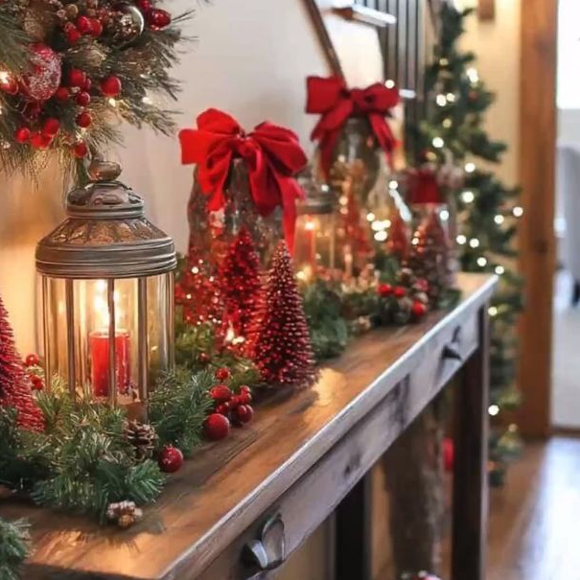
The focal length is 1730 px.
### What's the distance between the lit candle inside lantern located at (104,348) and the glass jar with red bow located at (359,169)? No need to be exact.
~120 centimeters

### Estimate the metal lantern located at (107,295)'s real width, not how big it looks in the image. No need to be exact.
~16 centimeters

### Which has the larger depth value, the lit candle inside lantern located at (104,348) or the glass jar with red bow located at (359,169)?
The glass jar with red bow

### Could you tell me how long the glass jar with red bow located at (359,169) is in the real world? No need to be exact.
~35 centimeters

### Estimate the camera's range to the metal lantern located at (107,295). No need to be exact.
~214 centimeters

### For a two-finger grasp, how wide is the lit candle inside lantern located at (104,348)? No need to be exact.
~5 centimeters

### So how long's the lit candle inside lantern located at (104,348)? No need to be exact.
~14 centimeters

